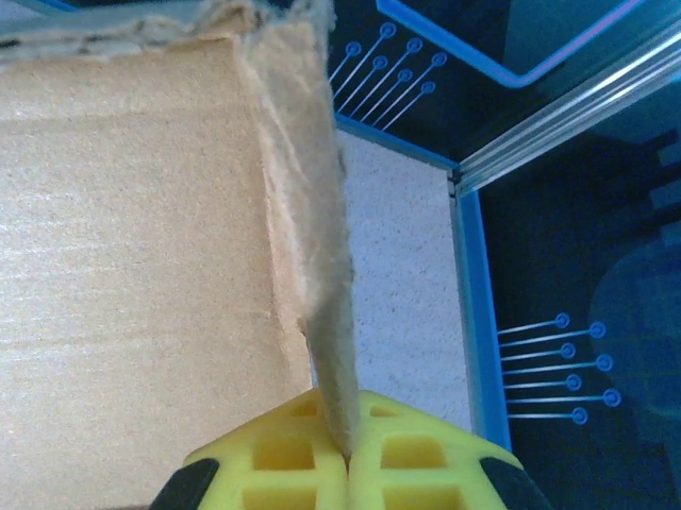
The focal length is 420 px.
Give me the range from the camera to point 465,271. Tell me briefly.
The distance from the camera to point 465,271 is 23.0 inches.

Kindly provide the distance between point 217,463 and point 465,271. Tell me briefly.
The distance of point 217,463 from point 465,271 is about 21.9 inches.

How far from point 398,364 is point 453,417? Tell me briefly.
The distance from point 453,417 to point 398,364 is 3.8 inches.

